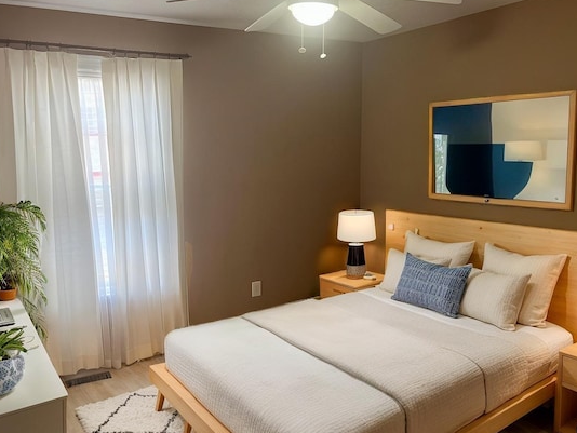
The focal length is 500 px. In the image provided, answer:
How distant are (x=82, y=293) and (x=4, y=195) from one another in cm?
83

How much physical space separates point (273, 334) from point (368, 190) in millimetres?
2186

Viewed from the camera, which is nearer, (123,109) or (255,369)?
(255,369)

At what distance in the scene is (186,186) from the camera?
3951 mm

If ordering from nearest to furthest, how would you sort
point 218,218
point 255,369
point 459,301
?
point 255,369
point 459,301
point 218,218

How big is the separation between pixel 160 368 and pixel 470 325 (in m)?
1.92

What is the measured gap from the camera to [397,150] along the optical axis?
174 inches

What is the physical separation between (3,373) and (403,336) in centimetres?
200

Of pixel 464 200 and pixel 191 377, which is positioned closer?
pixel 191 377

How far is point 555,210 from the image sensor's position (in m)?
3.26

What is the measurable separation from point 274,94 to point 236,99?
1.24ft

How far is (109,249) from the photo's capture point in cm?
366

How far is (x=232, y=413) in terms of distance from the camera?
2330mm

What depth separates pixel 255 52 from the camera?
414 centimetres

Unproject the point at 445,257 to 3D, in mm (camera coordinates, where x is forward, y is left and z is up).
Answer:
(3683, -1159, -302)

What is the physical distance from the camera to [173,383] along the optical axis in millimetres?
2856

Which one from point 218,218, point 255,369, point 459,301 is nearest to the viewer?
point 255,369

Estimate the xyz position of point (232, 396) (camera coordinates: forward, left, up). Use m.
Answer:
(2.35, 0.26, -0.84)

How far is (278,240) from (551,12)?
2677 mm

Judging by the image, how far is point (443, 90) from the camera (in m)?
3.94

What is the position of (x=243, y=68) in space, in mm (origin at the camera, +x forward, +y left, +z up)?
(4101, 367, 1214)

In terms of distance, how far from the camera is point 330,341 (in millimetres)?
2840

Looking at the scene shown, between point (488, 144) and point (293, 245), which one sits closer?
point (488, 144)
